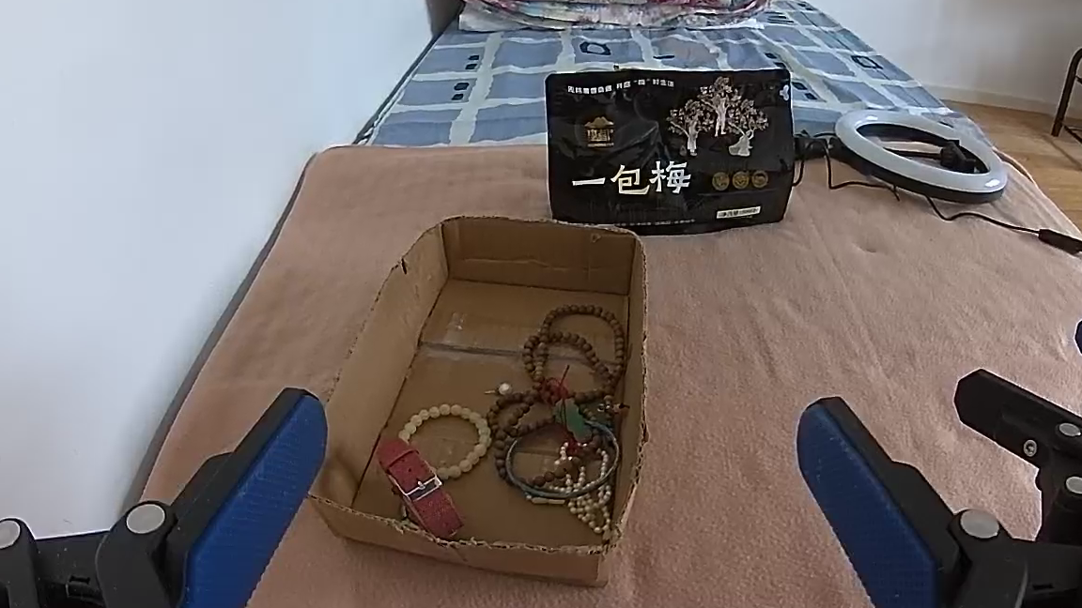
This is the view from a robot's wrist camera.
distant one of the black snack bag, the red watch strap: black snack bag
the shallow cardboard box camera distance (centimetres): 38.7
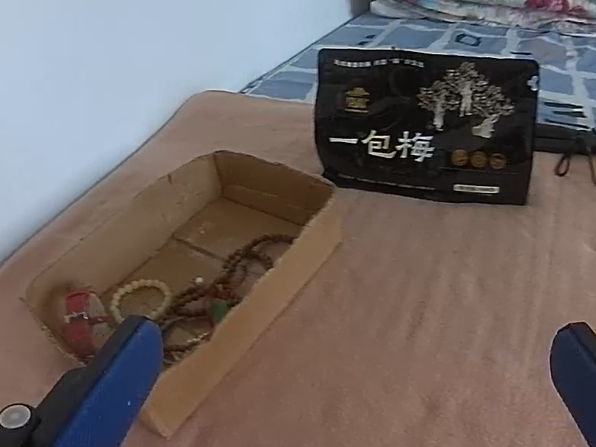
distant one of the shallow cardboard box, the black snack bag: black snack bag
